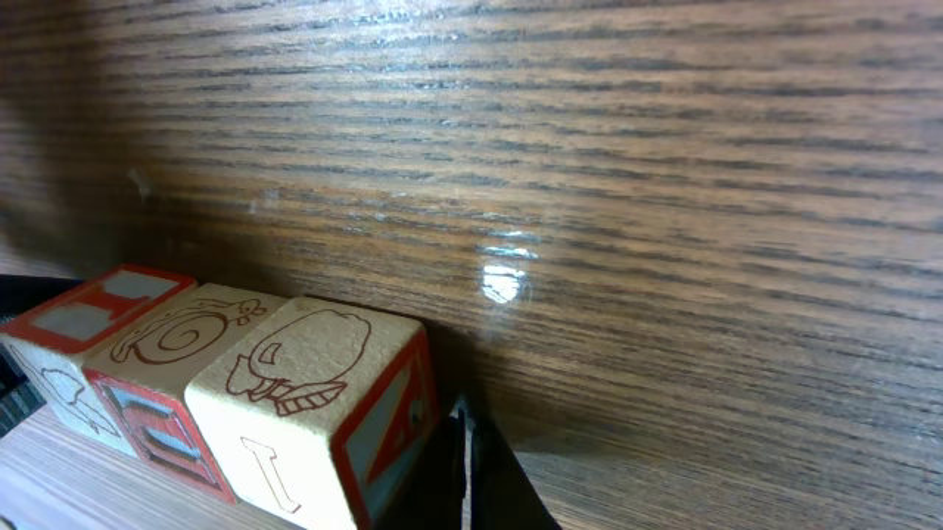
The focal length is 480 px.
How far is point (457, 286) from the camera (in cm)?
8.1
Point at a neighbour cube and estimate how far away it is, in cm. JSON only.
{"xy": [139, 374], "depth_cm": 8.5}
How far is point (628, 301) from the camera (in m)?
0.070
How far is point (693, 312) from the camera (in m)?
0.066
